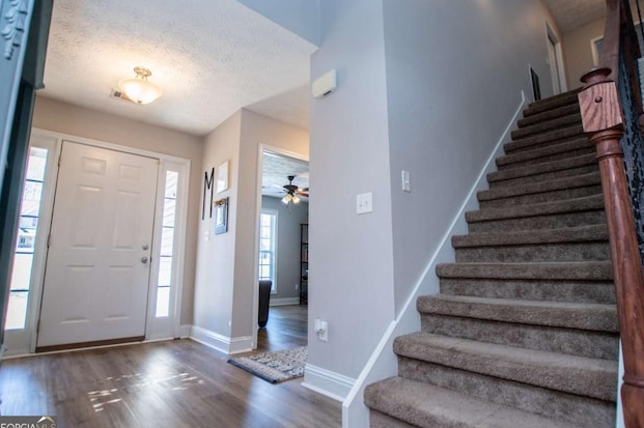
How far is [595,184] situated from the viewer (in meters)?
2.28

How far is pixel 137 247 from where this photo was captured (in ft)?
13.1

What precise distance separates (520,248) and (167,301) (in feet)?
12.6

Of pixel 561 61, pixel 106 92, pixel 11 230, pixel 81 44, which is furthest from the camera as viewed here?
pixel 561 61

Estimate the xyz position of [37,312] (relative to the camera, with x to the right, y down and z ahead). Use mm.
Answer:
(-2796, 971, 3357)

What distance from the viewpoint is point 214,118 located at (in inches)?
164

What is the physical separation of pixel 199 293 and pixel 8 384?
75.4 inches

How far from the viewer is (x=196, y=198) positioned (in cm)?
452

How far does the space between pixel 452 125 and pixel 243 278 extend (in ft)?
8.18

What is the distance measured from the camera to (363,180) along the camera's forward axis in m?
2.24

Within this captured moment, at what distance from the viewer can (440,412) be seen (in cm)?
137

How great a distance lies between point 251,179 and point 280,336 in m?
1.99

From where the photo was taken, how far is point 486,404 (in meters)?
1.43

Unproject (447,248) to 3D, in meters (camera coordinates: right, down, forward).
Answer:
(0.90, 0.25, 2.43)

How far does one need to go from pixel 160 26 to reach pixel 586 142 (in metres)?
3.46

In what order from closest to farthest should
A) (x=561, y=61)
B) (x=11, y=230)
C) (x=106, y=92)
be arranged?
(x=11, y=230) → (x=106, y=92) → (x=561, y=61)

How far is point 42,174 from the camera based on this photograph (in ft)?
11.6

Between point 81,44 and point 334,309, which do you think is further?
point 81,44

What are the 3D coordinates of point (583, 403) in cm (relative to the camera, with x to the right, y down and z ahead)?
(97, 70, 124)

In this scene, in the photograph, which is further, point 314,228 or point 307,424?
point 314,228

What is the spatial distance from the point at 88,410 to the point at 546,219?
10.3 feet

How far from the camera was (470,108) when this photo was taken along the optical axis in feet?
9.96

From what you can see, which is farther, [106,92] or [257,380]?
[106,92]
